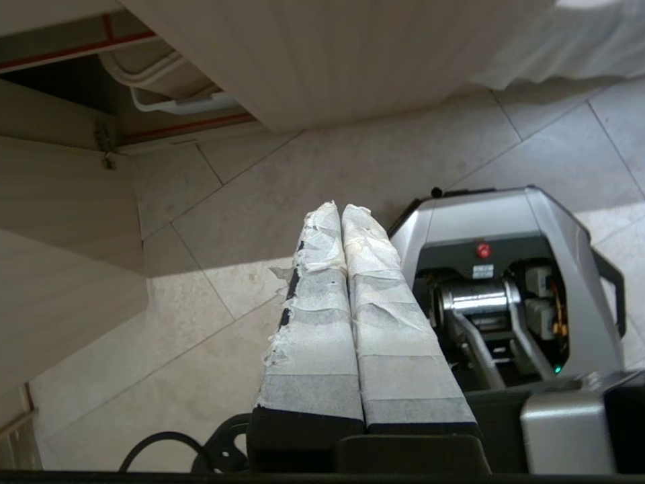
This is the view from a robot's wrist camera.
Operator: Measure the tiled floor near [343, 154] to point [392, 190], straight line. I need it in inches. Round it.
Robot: around 6 inches
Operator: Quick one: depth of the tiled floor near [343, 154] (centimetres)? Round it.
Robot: around 117 centimetres
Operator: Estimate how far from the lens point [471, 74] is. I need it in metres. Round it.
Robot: around 0.81 metres
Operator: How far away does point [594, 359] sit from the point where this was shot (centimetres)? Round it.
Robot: around 93 centimetres
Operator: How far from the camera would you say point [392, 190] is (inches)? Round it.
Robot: around 46 inches
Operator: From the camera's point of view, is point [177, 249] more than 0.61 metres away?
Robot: yes
